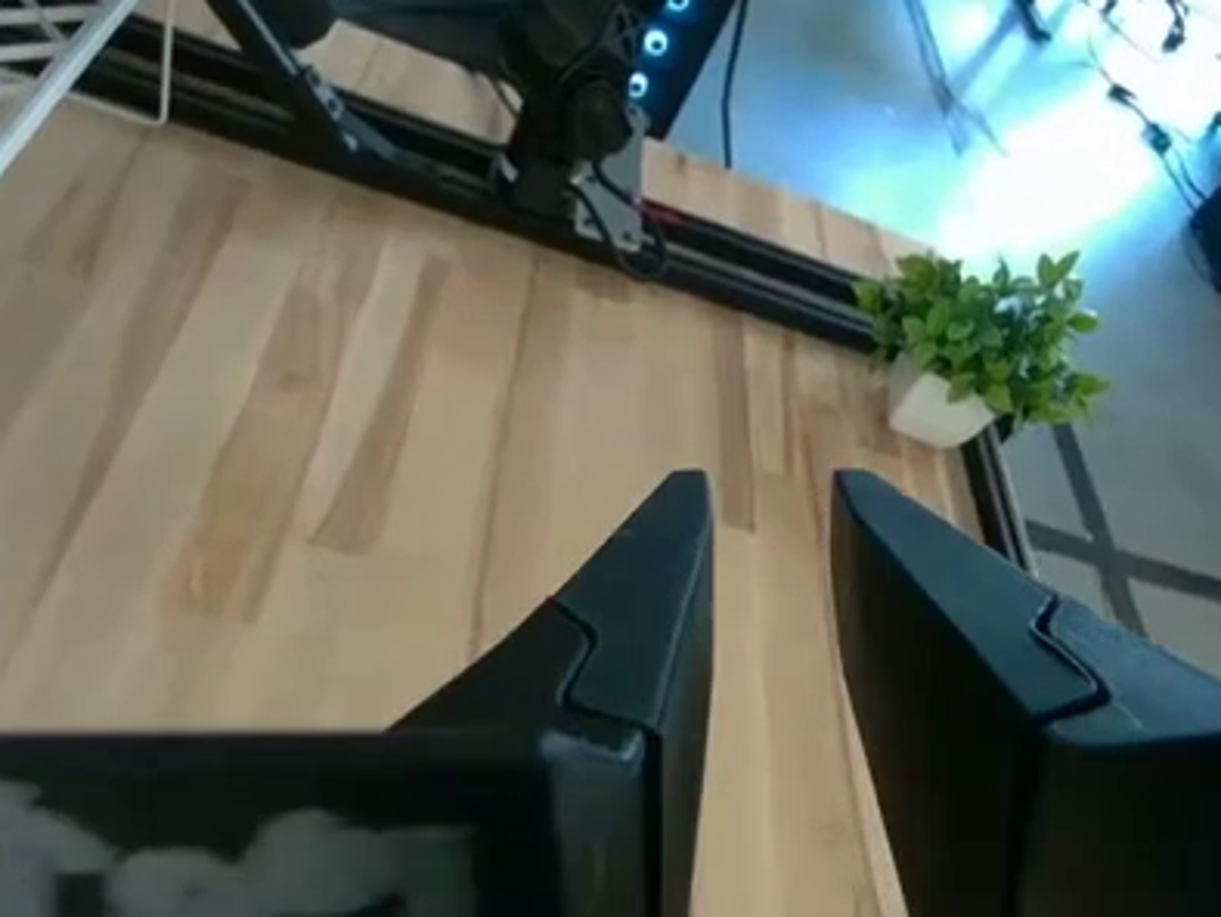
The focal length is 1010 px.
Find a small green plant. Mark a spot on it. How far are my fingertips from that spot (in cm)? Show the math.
Where the fingertips would meet: at (796, 523), depth ≈ 10.9 cm
Small green plant: at (983, 329), depth ≈ 66.7 cm
Ahead = object depth − fingertip depth = 66.7 − 10.9 = 55.8 cm
Right of the fingertips ≈ 17.8 cm
Down from the fingertips ≈ -3.2 cm
Distance = √(ahead² + right² + down²) = √(55.8² + 17.8² + (-3.2)²) = 58.7 cm
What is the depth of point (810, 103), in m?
3.04
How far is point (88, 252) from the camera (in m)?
0.55
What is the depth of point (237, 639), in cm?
45.2
